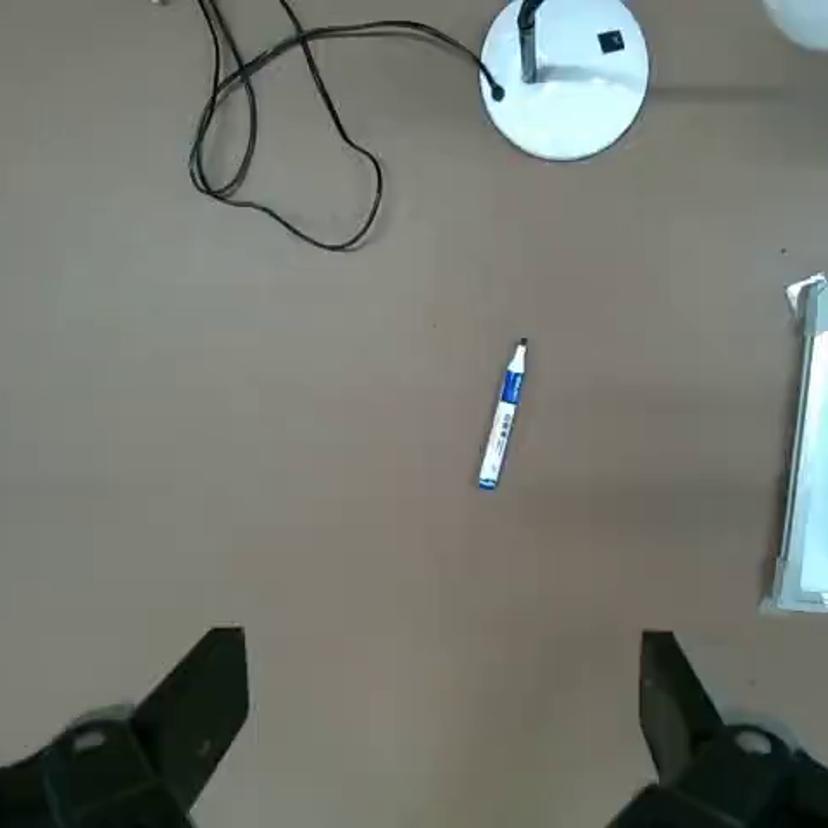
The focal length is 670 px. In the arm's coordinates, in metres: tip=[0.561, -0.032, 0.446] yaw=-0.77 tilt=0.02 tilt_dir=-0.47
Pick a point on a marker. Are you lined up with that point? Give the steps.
Marker: pixel (516, 371)
Where the gripper would land: (470, 420)
Offset right in the picture ≈ 0.041 m
Offset up in the picture ≈ 0.044 m
Picture right, in the arm's axes = (cos(yaw), sin(yaw)) = (cos(-0.77), sin(-0.77)) = (0.718, -0.696)
Picture up, in the arm's axes = (-sin(yaw), cos(yaw)) = (0.696, 0.718)
Move = offset right × picture right + offset up × picture up = 0.041 × (0.718, -0.696) + 0.044 × (0.696, 0.718) = (0.060, 0.003) m
Goal = tip + move = (0.561, -0.032) + (0.060, 0.003) = (0.621, -0.029) m
Distance to move = √(0.060² + 0.003²) = 0.060 m
Lined up (within 0.02 m)? 0.060 ≥ 0.02, so no
